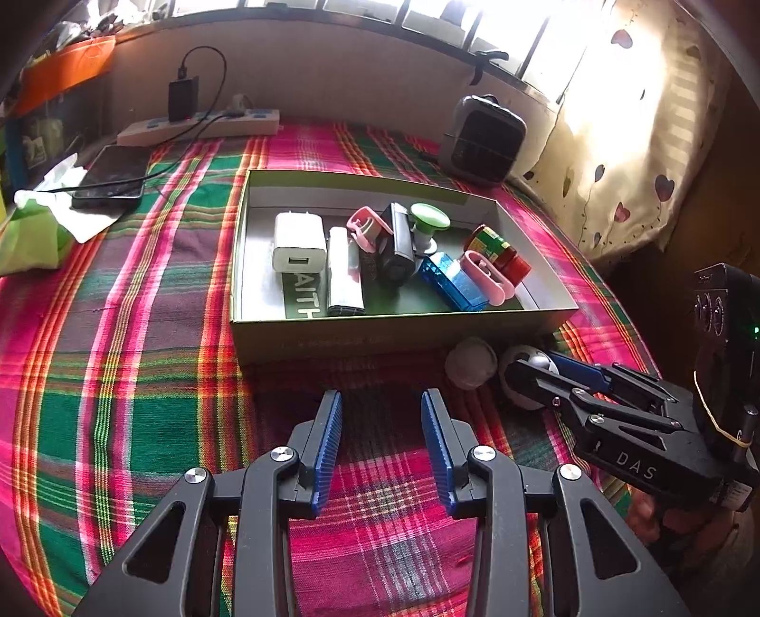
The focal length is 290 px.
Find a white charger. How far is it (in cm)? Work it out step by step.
Location: (296, 242)
Endpoints: (273, 242), (326, 244)
Apparent span = √((326 - 273)² + (244 - 242)²) = 53 px
True span ≈ 3.2 cm
Depth = focal length · true span / apparent span = 290 · 3.2 / 53 = 17.5 cm
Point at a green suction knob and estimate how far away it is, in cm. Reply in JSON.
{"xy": [428, 220], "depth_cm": 20.7}
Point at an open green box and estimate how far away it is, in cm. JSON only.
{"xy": [361, 340], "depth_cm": 14.0}
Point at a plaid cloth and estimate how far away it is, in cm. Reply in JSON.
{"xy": [142, 332], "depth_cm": 12.4}
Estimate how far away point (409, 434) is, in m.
0.14
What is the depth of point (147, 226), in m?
0.17
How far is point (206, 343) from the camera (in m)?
0.13
